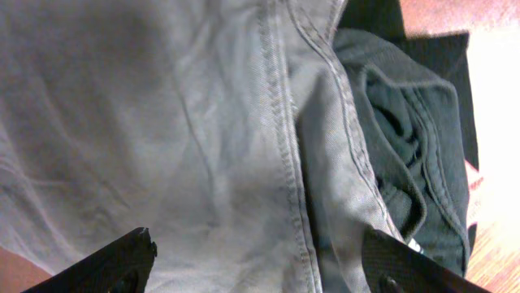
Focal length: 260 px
### Find the distance between the grey fabric shirt near (x=161, y=92) and the camera. [inches] Number only.
4.5

### how much to move the arm left or right and up or down so it lines up with the dark garment near (x=405, y=100)
[inches] Number only. Use signs: + is right and down.
[2.6, -1.6]

### Determine whether the grey fabric shirt near (x=161, y=92) is positioned to the right of the gripper in the frame. Return a boolean.
false

### what is distance of the dark garment near (x=405, y=100) to the camera
[inches] Number only.
4.6

### I'm the arm. In my wrist camera, how far is the grey fabric shirt near (x=161, y=92) above or below where I'm pointing? [inches] Number only. Positive means down.
-1.8

